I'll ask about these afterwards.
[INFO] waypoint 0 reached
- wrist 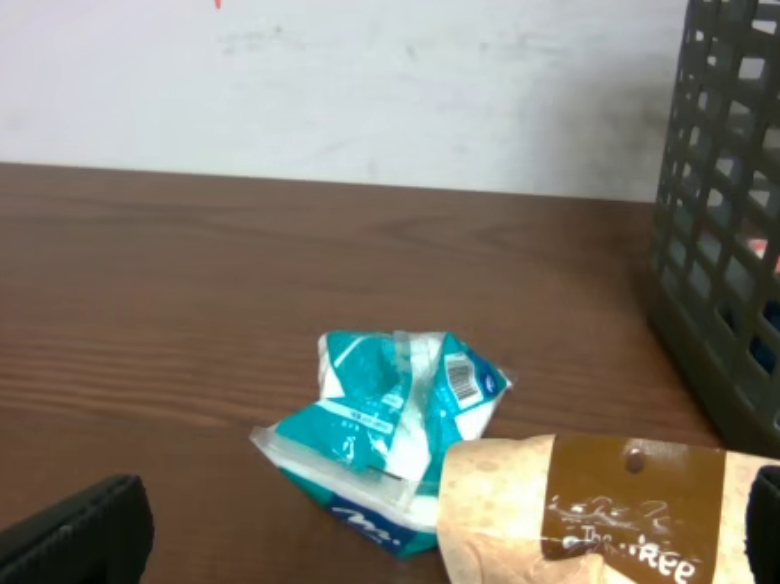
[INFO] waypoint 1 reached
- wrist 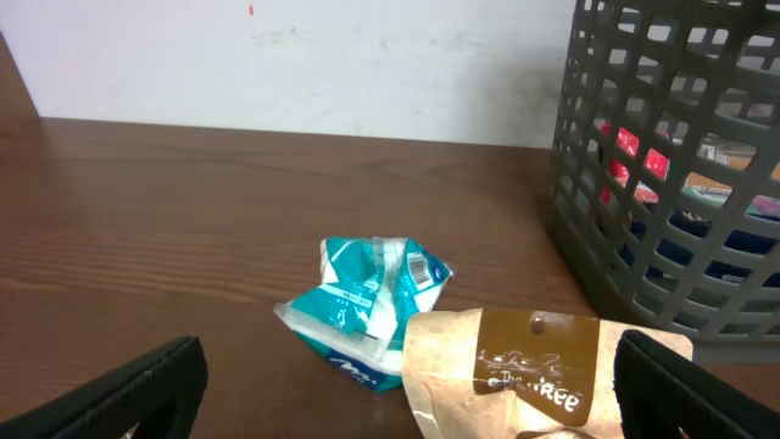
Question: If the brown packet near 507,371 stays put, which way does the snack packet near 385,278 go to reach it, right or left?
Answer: right

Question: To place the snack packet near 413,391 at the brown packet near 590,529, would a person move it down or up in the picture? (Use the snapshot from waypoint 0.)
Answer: down

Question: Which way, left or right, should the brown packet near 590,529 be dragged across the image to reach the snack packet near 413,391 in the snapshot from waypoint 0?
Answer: left

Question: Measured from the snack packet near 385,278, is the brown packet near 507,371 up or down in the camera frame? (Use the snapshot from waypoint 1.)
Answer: down

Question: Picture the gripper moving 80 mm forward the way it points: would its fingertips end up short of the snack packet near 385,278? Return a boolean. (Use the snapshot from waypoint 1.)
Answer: True

